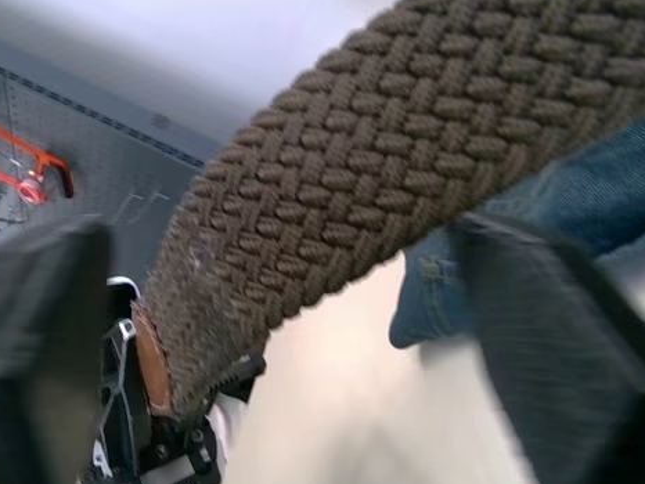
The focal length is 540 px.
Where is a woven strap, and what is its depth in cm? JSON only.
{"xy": [550, 36], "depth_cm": 6.9}
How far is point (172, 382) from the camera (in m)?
0.125
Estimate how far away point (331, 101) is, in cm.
7.9
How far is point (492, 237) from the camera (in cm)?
8.1
